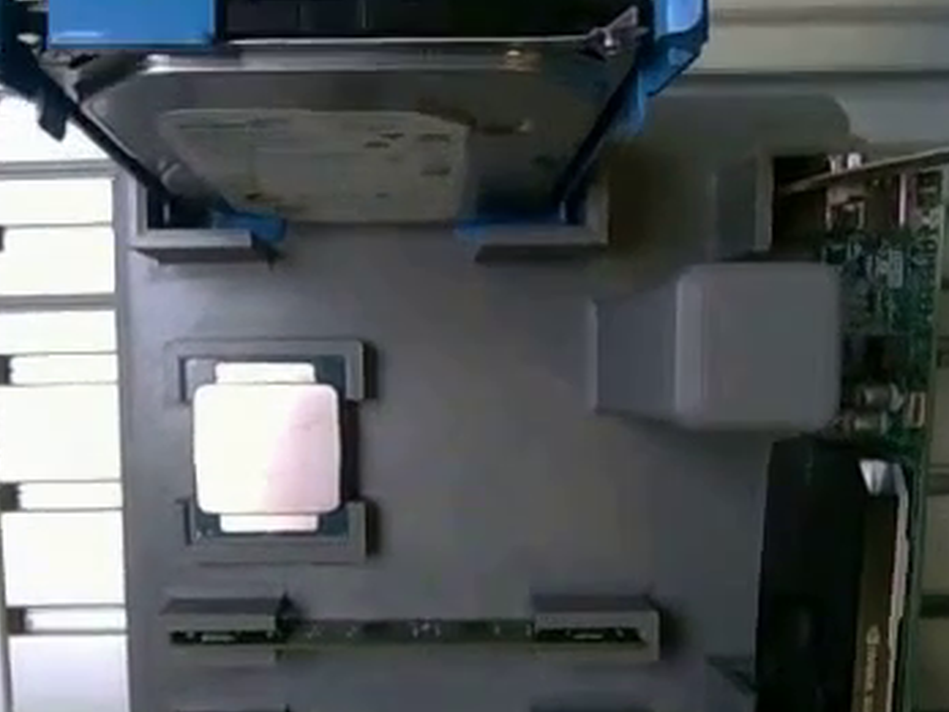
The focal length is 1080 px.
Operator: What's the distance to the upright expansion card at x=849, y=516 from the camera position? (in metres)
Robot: The range from the camera to the upright expansion card at x=849, y=516 is 0.258 m.
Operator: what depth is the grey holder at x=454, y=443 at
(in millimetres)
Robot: The z-distance from the camera to the grey holder at x=454, y=443 is 327 mm.
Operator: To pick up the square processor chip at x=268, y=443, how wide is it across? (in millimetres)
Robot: The real-world width of the square processor chip at x=268, y=443 is close to 43 mm.
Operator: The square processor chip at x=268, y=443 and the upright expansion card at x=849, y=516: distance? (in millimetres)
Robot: Taking depth into account, the square processor chip at x=268, y=443 and the upright expansion card at x=849, y=516 are 158 mm apart.
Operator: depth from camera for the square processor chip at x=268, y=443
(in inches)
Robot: The depth of the square processor chip at x=268, y=443 is 12.4 in.
